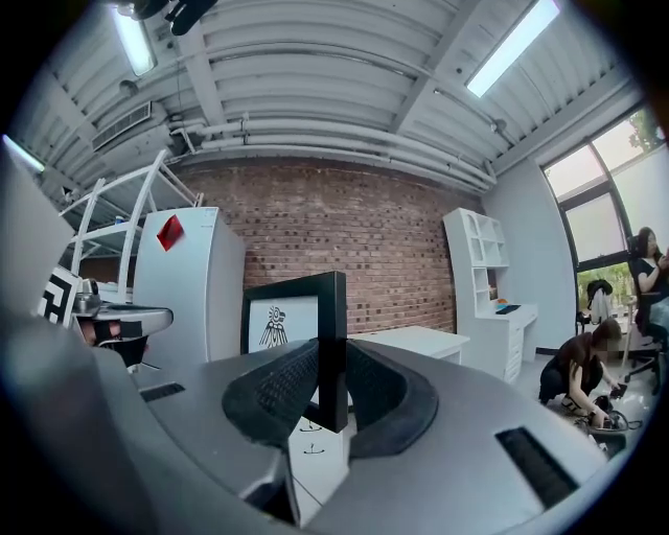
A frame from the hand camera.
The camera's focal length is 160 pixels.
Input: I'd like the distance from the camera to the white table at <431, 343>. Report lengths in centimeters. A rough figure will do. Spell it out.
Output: Eighty-four centimetres.
